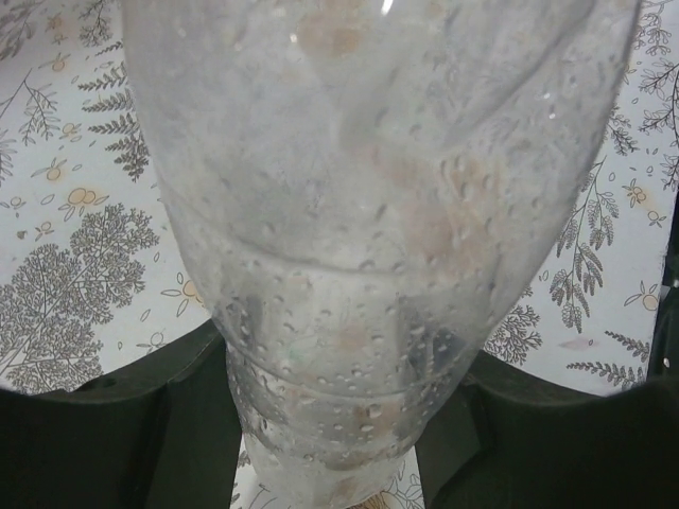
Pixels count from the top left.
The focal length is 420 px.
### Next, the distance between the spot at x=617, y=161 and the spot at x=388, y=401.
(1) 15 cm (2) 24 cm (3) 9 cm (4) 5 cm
(2) 24 cm

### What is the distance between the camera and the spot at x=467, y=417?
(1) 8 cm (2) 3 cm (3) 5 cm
(1) 8 cm

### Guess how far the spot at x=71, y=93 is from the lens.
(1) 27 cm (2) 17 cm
(1) 27 cm

